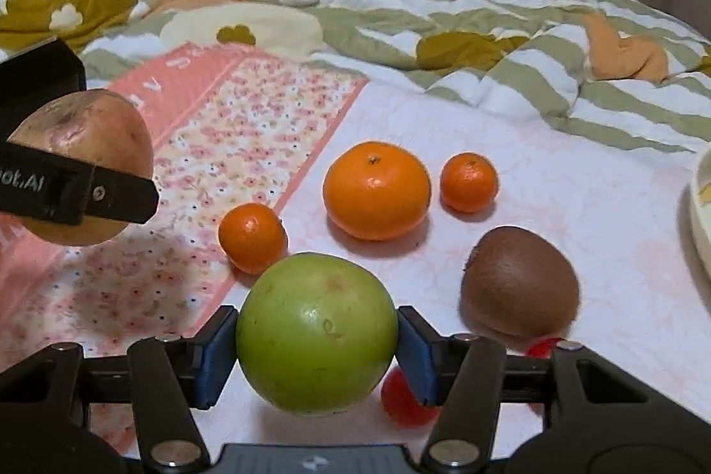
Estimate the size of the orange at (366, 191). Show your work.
Actual span: about 5.8 cm
Endpoints: (323, 191), (431, 191)
Apparent span = 431 - 323 = 108 px
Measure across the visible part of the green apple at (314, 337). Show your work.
Actual span: about 4.3 cm
Endpoints: (279, 408), (352, 263)
Apparent span = sqrt((352 - 279)^2 + (408 - 263)^2) = 162 px
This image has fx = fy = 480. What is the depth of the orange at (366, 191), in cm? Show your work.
Distance = focal length * actual span / apparent span = 480 * 5.8 / 108 = 25.8 cm
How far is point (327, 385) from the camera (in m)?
0.11
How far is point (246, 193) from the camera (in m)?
0.29
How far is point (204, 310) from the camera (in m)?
0.24
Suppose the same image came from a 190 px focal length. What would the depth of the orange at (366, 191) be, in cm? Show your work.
Distance = focal length * actual span / apparent span = 190 * 5.8 / 108 = 10.2 cm
